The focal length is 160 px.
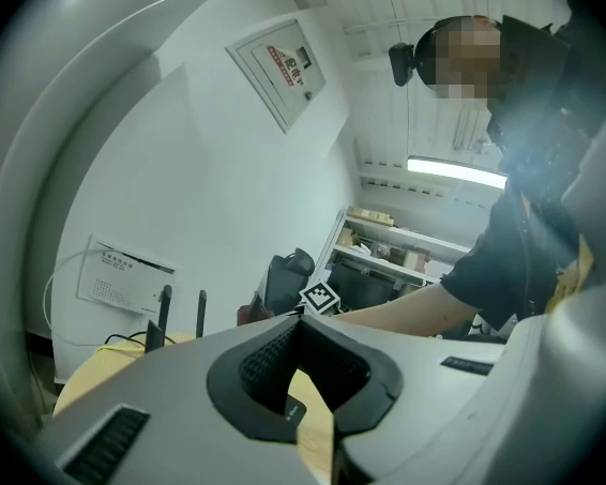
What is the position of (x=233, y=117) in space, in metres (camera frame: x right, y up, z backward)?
(-0.265, 0.477, -0.487)

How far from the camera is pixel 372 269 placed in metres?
2.225

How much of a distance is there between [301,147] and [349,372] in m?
0.987

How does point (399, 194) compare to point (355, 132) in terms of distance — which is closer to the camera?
point (355, 132)

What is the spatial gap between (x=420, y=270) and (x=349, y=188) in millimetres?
1444

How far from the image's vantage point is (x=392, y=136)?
1.637m

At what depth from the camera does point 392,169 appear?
211.8 centimetres

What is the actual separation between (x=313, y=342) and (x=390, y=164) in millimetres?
2675

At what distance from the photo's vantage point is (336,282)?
62.39 inches

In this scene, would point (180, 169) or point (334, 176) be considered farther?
point (334, 176)

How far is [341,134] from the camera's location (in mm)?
1563

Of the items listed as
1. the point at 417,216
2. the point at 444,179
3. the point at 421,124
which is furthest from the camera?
the point at 417,216

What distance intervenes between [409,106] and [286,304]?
223.0 cm

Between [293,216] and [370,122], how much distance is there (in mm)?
1685

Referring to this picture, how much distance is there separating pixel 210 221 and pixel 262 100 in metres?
0.567

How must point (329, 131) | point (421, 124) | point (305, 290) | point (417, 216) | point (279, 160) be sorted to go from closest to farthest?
point (305, 290)
point (279, 160)
point (329, 131)
point (421, 124)
point (417, 216)

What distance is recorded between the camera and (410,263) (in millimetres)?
1801

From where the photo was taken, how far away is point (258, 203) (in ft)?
2.438

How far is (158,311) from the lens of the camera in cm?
45.1

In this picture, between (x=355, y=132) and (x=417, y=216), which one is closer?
(x=355, y=132)

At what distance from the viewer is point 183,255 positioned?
525mm

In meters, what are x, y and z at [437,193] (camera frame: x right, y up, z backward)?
(2.173, 0.765, -2.096)

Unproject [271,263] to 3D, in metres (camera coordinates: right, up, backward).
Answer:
(-0.188, -0.129, -0.953)
